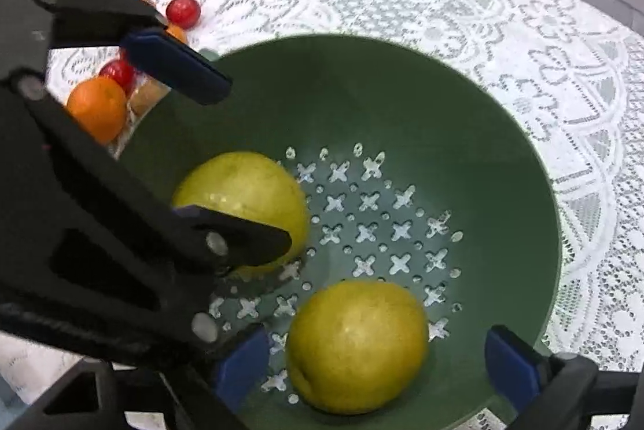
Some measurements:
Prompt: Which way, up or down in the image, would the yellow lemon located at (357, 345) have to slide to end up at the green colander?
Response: Up

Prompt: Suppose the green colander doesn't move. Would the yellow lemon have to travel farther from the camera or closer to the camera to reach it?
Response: Farther

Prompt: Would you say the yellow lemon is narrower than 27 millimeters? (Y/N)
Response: N

